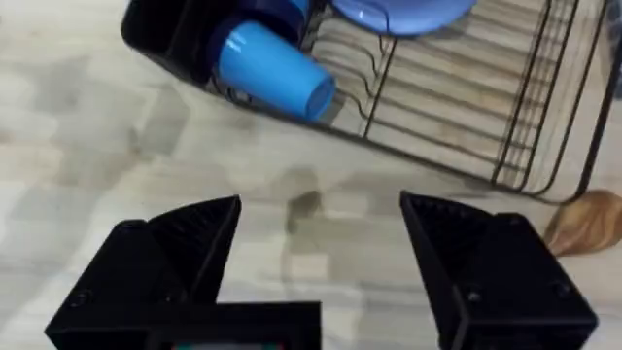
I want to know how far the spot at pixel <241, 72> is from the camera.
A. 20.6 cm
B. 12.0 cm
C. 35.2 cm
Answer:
C. 35.2 cm
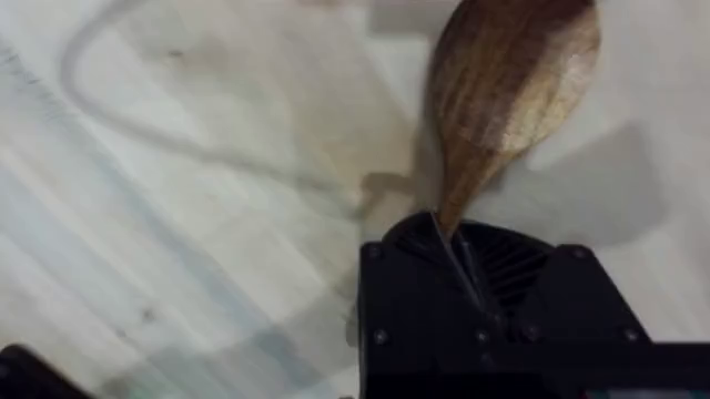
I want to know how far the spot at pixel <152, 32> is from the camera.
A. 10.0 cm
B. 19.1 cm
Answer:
B. 19.1 cm
